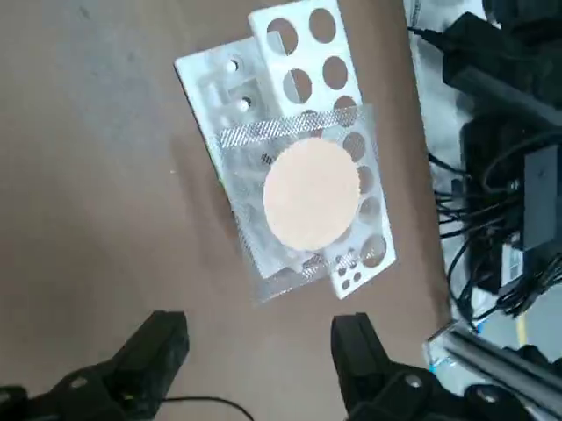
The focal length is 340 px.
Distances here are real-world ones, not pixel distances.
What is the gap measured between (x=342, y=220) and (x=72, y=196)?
0.21 m

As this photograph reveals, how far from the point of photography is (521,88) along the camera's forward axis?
39.9 centimetres

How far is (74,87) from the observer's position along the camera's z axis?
0.25 meters

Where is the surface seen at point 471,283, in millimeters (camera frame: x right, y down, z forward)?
(267, 99, 479)

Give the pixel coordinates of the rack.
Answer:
(294, 53)

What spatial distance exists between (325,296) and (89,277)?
0.813ft

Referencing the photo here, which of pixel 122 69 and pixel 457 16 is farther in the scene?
pixel 457 16

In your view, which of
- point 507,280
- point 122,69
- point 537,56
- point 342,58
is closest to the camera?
point 342,58

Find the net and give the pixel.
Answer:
(303, 197)

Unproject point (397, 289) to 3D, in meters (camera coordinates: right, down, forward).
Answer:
(0.154, 0.103, 0.459)

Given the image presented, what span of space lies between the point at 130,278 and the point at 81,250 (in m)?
0.05

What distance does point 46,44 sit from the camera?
0.24 m

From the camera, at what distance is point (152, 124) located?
0.28 meters

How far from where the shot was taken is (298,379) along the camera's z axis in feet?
1.33

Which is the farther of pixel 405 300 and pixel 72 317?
pixel 405 300

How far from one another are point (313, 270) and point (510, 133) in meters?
0.35

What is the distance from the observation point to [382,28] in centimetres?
37.2

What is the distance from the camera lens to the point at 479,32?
1.297 feet

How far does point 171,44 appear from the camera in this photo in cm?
27.8
